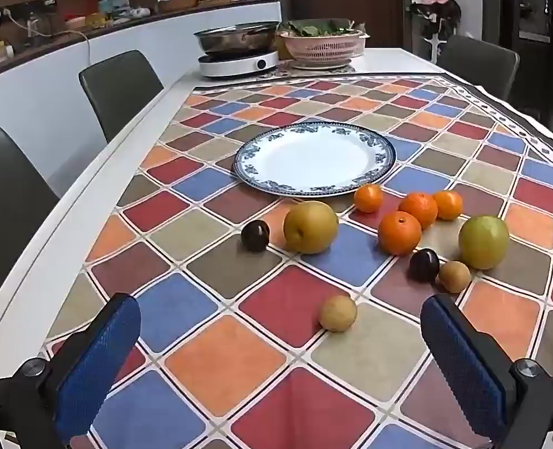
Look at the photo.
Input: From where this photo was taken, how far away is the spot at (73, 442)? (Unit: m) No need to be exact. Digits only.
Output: 0.17
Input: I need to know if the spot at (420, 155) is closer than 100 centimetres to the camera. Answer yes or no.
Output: yes
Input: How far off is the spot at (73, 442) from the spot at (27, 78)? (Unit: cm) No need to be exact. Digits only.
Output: 116
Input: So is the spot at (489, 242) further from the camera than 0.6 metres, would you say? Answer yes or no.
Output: no
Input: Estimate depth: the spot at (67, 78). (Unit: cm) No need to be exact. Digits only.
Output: 107
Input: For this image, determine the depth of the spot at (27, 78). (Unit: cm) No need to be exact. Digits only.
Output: 85
